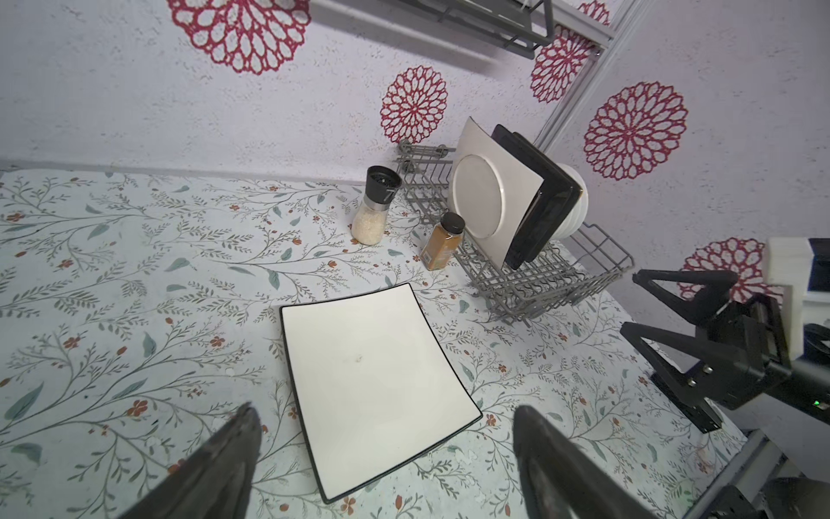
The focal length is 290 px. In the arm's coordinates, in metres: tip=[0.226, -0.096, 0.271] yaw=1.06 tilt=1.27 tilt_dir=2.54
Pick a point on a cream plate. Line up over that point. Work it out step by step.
Cream plate: pixel (377, 386)
Going straight down, the gripper lands: below the picture
Error right in the picture ≈ 0.069 m
Error up in the picture ≈ 0.132 m
Picture right, in the arm's axes = (cos(yaw), sin(yaw)) = (cos(1.06), sin(1.06)) = (0.489, 0.872)
Picture up, in the arm's axes = (-sin(yaw), cos(yaw)) = (-0.872, 0.489)
Move = error right × picture right + error up × picture up = 0.069 × (0.489, 0.872) + 0.132 × (-0.872, 0.489) = (-0.081, 0.125) m
Target = tip + move = (0.226, -0.096) + (-0.081, 0.125) = (0.145, 0.029) m
Distance to move = √((-0.081)² + 0.125²) = 0.149 m
Already lined up (within 0.02 m)? 0.149 ≥ 0.02, so no
